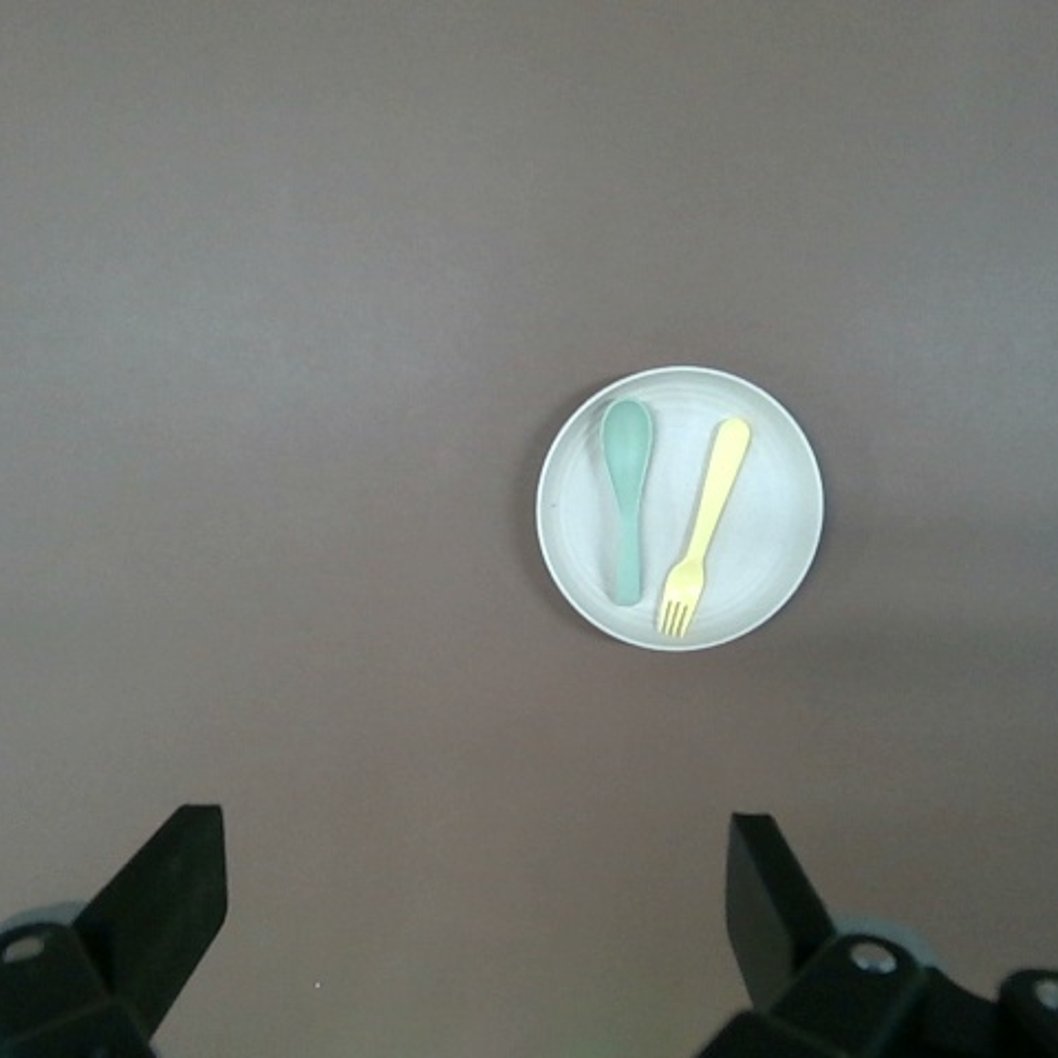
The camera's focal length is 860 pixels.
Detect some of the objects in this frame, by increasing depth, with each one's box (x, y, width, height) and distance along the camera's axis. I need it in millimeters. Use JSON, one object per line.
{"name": "mint green spoon", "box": [602, 399, 50, 207], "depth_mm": 594}
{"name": "white plate", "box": [536, 366, 288, 284], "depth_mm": 614}
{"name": "yellow fork", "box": [657, 419, 95, 218], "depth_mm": 617}

